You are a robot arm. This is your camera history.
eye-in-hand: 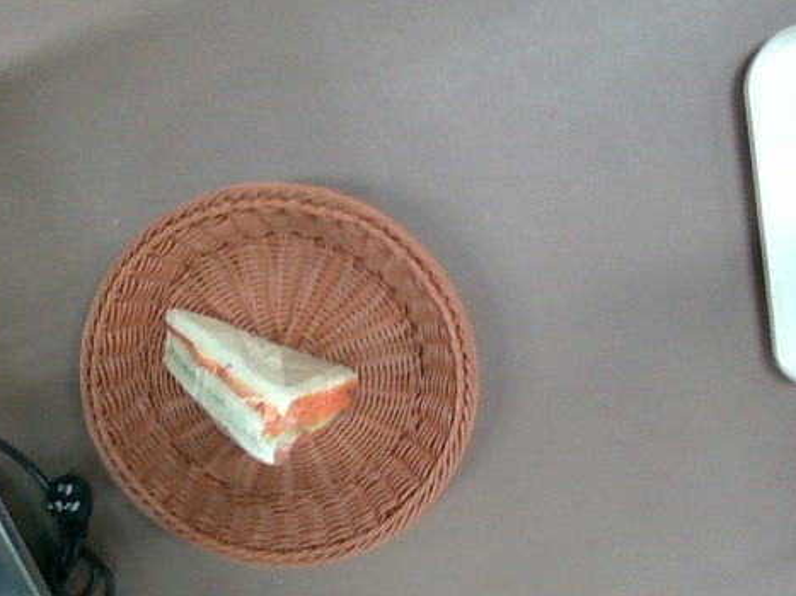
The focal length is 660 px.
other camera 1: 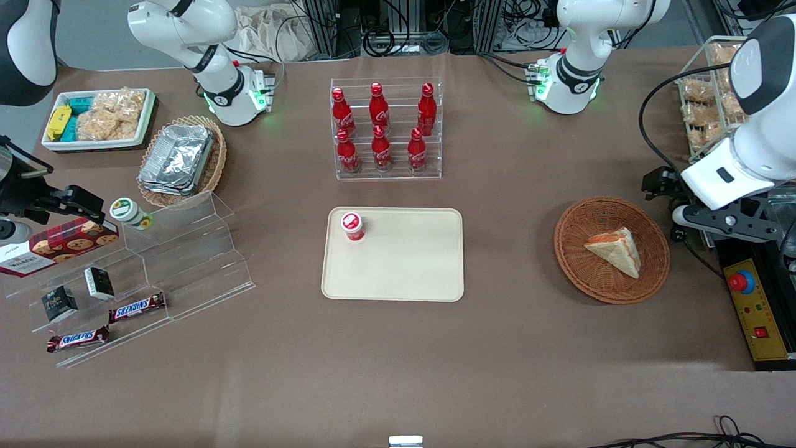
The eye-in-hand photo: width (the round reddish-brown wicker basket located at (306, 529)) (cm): 29
